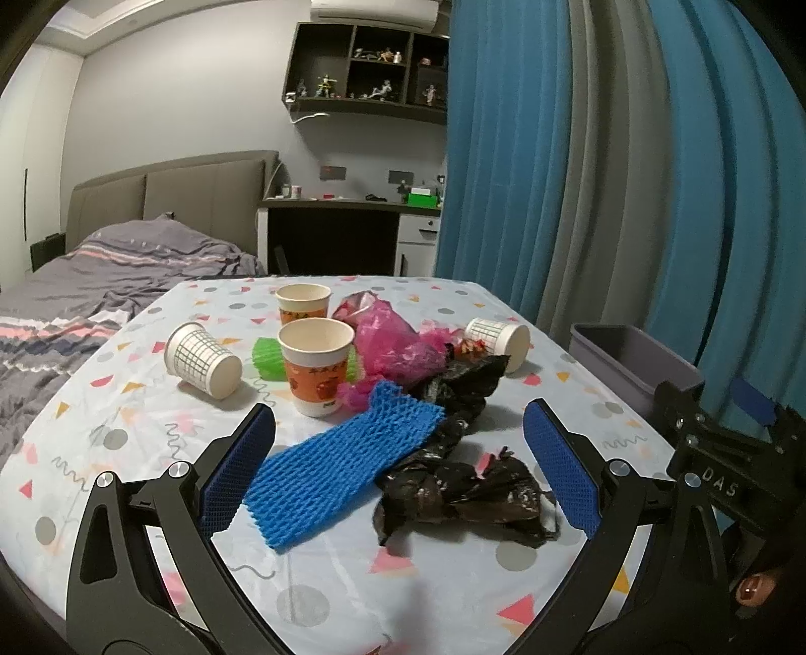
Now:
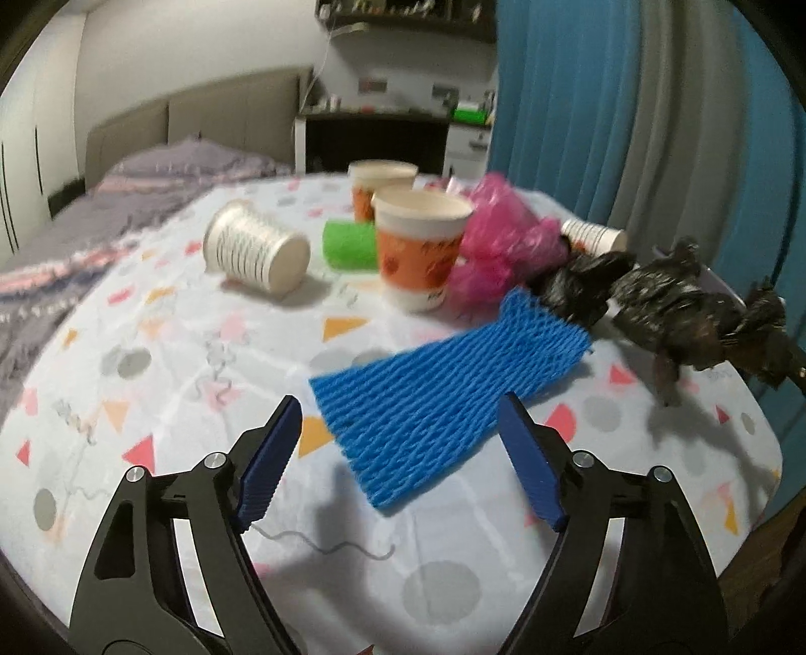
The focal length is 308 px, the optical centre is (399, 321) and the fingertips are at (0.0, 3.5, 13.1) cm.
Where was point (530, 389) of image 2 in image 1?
[383, 463]
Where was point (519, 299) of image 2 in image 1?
[384, 389]
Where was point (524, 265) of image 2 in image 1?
[403, 377]
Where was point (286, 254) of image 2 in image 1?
[222, 370]
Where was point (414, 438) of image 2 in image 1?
[297, 506]
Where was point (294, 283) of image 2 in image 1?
[229, 391]
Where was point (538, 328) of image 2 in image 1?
[400, 412]
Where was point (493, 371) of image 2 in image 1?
[357, 453]
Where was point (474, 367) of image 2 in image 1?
[344, 452]
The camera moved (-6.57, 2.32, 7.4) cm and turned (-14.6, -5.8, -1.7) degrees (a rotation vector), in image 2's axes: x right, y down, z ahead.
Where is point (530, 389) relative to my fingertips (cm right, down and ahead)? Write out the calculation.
In image 1: (383, 463)
Lens distortion: too large to triangulate
Depth ≈ 17.1 cm
Right of the camera ≈ 7.9 cm
Down from the camera ≈ 4.1 cm
From the fingertips = (right, down, depth) − fingertips = (7.9, 4.1, 17.1) − (0.0, 3.5, 13.1) = (7.9, 0.6, 4.0) cm
Between the fingers? no
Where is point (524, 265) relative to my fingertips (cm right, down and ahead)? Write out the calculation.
In image 1: (403, 377)
Lens distortion: too large to triangulate
Depth ≈ 22.7 cm
Right of the camera ≈ 9.9 cm
Down from the camera ≈ -4.4 cm
From the fingertips = (right, down, depth) − fingertips = (9.9, -4.4, 22.7) − (0.0, 3.5, 13.1) = (9.9, -7.9, 9.6) cm
Between the fingers? no
